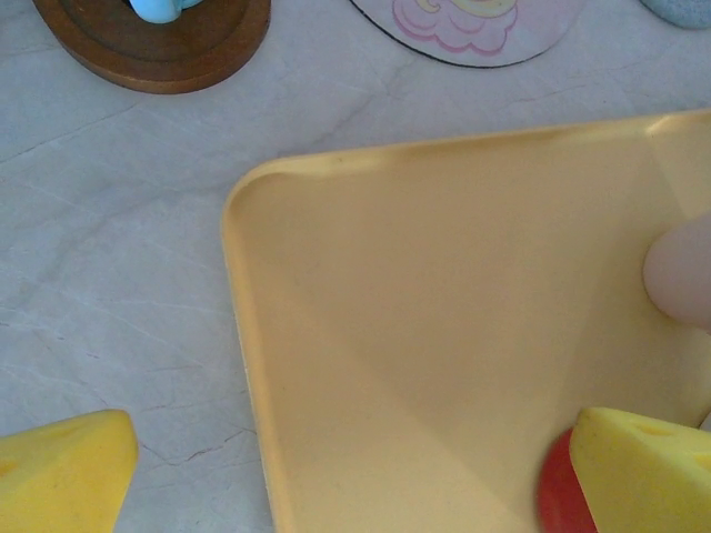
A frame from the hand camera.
To reach the brown coaster near 189,54, which way would the pink unicorn coaster near 460,32 need to slide across the image, right or left?
left
Does the yellow tray near 440,297 appear to the left or to the right of the brown coaster near 189,54 in the frame?
right
Direction in the image for moving the yellow tray near 440,297 to the brown coaster near 189,54? Answer up or down.
up
Judging by the image, which way, down or up, should the pink unicorn coaster near 460,32 go to reach the yellow tray near 440,297?
down
